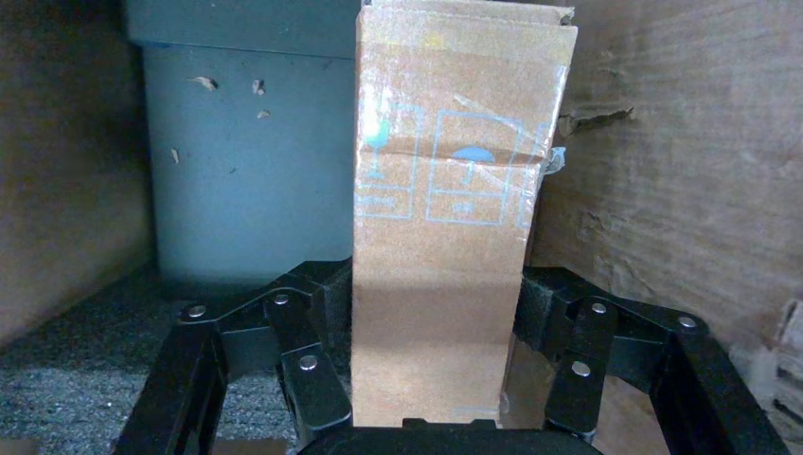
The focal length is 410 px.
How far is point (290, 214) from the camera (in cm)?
30.5
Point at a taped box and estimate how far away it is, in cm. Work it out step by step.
Pixel: (444, 189)
Endpoints: (353, 211), (533, 215)
Size in the image = √((533 - 353)² + (215 - 211)²) = 180 px
Actual size ≈ 5.3 cm
Distance from the camera = focal length × actual size / size in the image = 410 × 5.3 / 180 = 12.1 cm
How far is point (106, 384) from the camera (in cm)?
21.7
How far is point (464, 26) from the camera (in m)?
0.10
